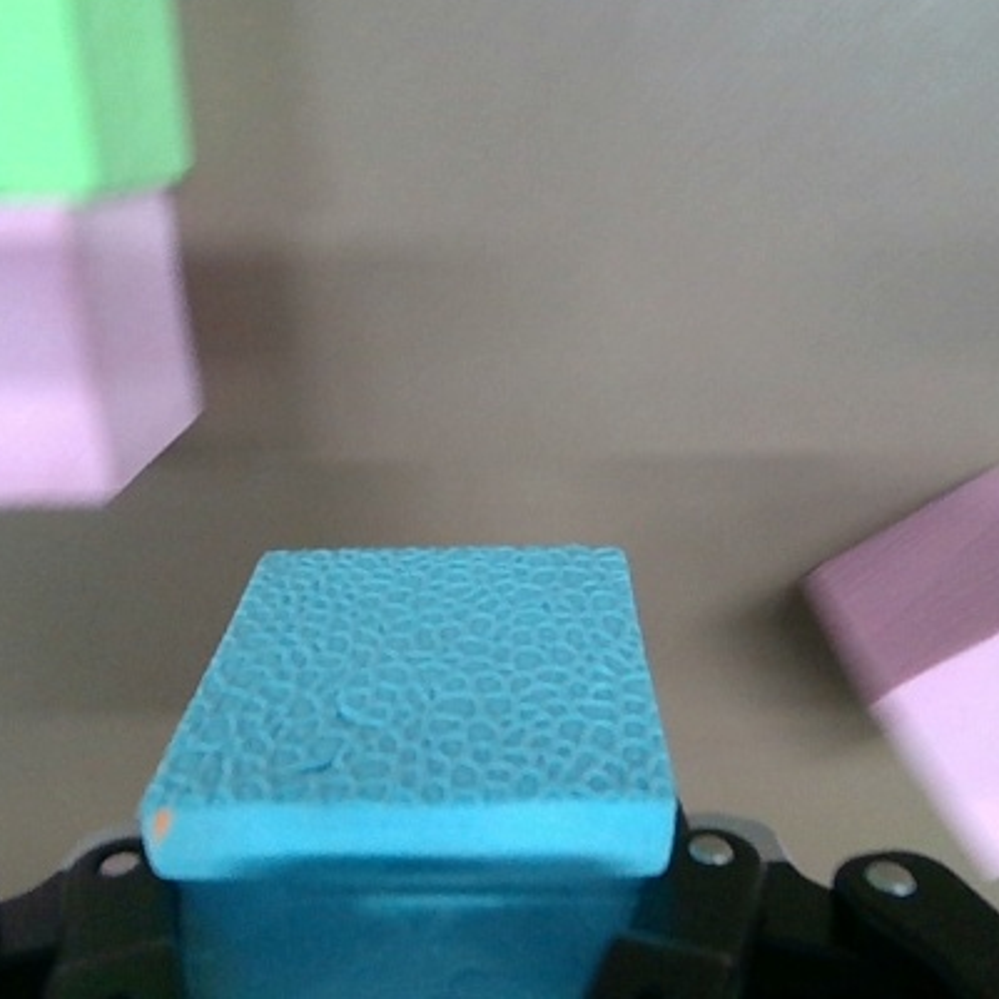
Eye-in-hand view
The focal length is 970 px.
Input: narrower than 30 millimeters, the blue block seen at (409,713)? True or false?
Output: false
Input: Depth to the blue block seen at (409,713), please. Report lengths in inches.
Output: 4.5 inches
